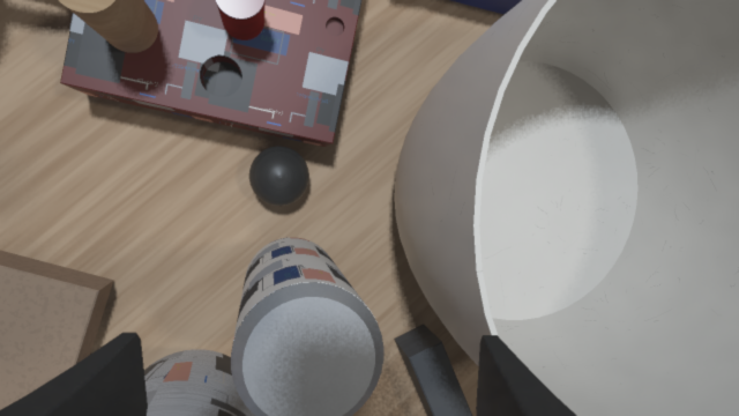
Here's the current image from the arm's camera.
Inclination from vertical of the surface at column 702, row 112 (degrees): 8 degrees
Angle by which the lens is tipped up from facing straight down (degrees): 12 degrees
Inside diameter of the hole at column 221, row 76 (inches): 0.8 inches
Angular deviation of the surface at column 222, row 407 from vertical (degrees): 3 degrees
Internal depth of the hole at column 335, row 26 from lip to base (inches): 0.2 inches
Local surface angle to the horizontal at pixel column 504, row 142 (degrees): 0 degrees
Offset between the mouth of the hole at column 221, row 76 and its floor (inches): 0.7 inches
